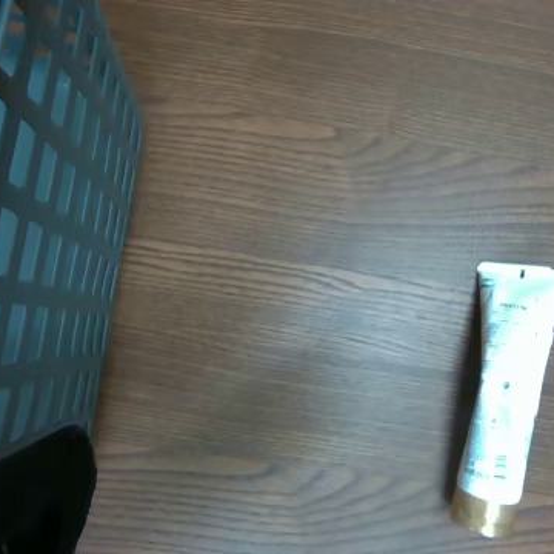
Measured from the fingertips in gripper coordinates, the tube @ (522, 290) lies 139mm right, 112mm down and 285mm forward.
